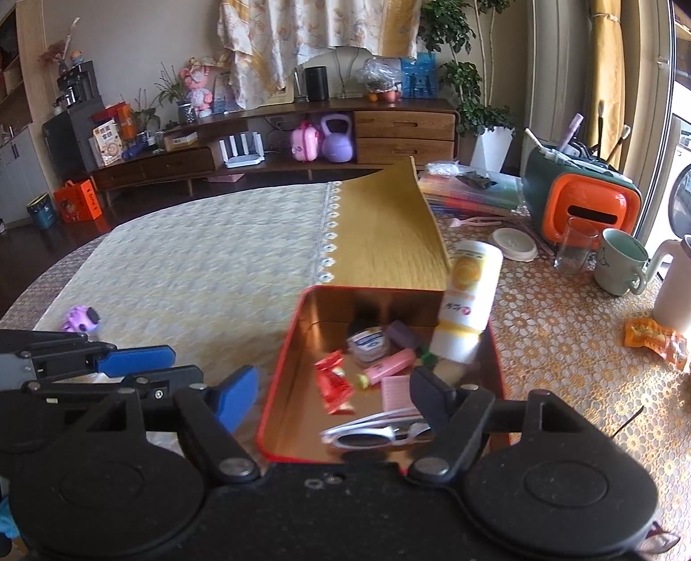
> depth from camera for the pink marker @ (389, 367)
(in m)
0.295 meters.
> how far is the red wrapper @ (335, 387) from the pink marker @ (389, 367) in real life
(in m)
0.053 meters.
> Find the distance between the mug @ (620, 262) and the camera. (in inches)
13.4 inches.
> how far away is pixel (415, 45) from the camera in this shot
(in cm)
131.2 centimeters.
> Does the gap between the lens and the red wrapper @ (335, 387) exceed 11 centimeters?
Yes.
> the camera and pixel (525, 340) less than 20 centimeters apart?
No.
